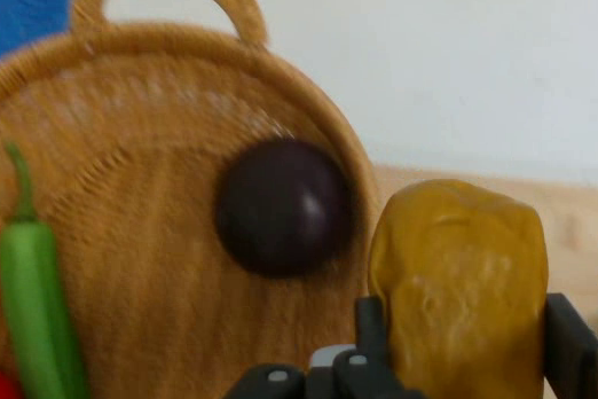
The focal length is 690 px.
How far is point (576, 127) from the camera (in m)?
0.478
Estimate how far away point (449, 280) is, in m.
0.177
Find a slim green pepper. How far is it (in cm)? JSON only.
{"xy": [53, 375], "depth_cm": 38.7}
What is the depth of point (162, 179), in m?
0.445
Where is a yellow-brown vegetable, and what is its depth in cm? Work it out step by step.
Location: (459, 260)
Edge pixels: (385, 308), (543, 308)
Span in the image = 543 - 385 = 158 px
Real span ≈ 4.2 cm
Distance = focal length * real span / span in the image = 690 * 4.2 / 158 = 18.3 cm
